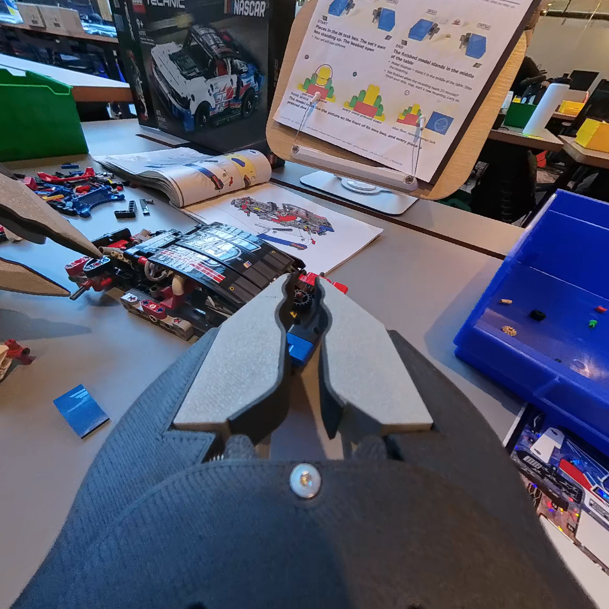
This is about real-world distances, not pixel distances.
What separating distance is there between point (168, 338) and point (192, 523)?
7.80 inches

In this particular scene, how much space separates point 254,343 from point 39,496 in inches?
6.22

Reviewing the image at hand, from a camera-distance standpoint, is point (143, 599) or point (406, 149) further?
point (406, 149)

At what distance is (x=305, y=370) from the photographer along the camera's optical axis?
8.32 inches

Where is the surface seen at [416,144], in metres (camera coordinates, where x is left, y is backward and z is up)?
(-0.168, -0.384, 0.240)

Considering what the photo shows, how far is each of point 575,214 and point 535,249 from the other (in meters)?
0.056

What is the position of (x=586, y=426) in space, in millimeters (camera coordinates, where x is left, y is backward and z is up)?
(-191, -175, -83)

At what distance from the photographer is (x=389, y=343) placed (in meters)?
0.089

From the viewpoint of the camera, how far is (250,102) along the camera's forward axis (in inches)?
19.92

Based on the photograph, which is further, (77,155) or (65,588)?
(77,155)

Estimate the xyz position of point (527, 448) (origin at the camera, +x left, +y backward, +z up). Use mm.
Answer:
(-161, -185, -104)

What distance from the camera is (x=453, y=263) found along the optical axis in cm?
36.6

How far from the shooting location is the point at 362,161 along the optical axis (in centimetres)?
41.1

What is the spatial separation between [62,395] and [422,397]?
0.215 m

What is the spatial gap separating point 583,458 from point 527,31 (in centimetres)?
54.7

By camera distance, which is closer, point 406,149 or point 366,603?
point 366,603

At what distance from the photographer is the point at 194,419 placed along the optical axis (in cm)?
6.4

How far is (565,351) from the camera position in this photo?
0.849 feet

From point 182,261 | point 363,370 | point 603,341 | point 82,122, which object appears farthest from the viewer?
point 82,122

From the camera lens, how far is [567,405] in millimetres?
178

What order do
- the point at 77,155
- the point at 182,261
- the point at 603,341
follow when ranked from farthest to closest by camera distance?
the point at 77,155 → the point at 603,341 → the point at 182,261

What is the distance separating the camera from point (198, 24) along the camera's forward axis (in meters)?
0.485

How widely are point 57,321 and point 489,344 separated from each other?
1.147 feet
